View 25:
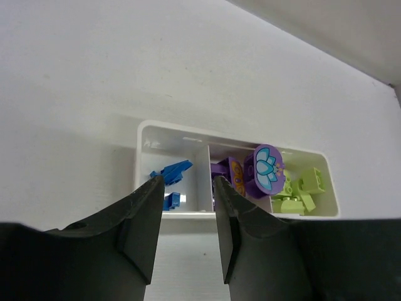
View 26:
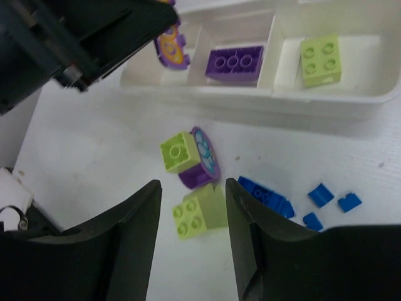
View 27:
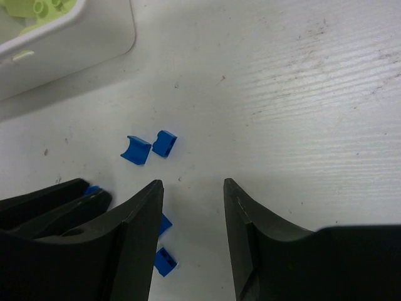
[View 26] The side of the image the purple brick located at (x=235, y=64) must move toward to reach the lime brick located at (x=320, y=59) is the right.
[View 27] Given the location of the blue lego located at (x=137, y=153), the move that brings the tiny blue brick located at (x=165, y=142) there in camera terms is 0.8 in left, 0.3 in down and 0.4 in forward.
